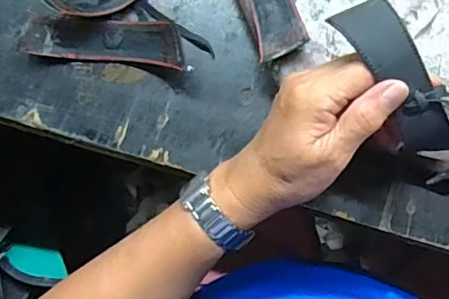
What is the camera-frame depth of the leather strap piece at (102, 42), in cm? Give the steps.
Opposite edges: (23, 34), (182, 50)
Real size across the line of sight ≈ 11.9 cm
Size in the image = √((182 - 23)² + (50 - 34)²) = 160 px
Focal length ≈ 510 px
Distance from the camera = focal length · real size / size in the image = 510 · 11.9 / 160 = 37.9 cm
